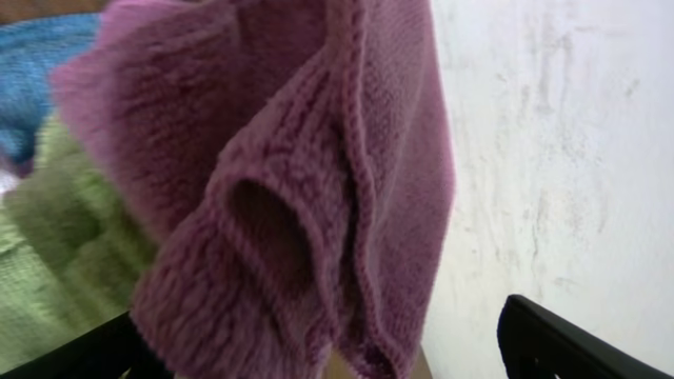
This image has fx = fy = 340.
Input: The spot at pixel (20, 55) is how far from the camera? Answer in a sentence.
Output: The camera sees the spot at pixel (20, 55) at a depth of 0.140 m.
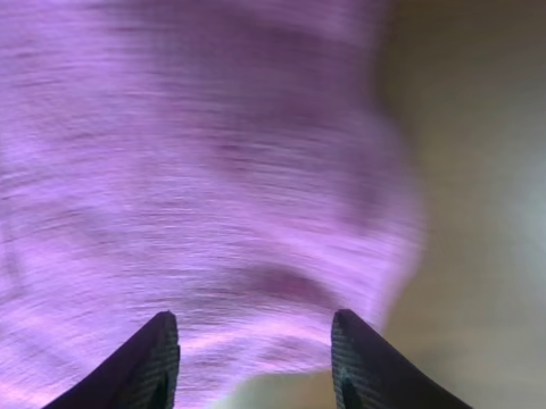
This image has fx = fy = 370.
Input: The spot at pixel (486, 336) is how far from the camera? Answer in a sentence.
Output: The camera sees the spot at pixel (486, 336) at a depth of 0.196 m.
